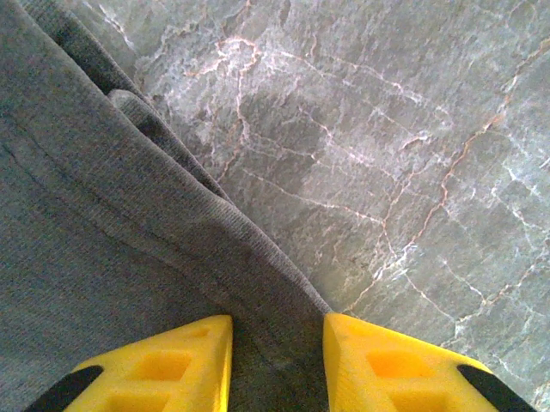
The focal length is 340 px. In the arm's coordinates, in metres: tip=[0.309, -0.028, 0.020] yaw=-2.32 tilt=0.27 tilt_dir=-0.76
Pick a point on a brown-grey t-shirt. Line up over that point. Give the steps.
Brown-grey t-shirt: at (103, 240)
Where the gripper would land: (279, 329)
Gap right in the picture ≈ -0.045 m
Gap up in the picture ≈ 0.026 m
Picture right, in the arm's axes = (cos(yaw), sin(yaw)) = (cos(-2.32), sin(-2.32)) = (-0.681, -0.732)
Picture up, in the arm's axes = (-sin(yaw), cos(yaw)) = (0.732, -0.681)
Move = gap right · picture right + gap up · picture up = -0.045 · (-0.681, -0.732) + 0.026 · (0.732, -0.681) = (0.050, 0.015) m
New position = tip + move = (0.309, -0.028) + (0.050, 0.015) = (0.359, -0.013) m
Distance to move = √(0.050² + 0.015²) = 0.052 m
Lined up before moving (within 0.02 m)? 0.052 ≥ 0.02, so no
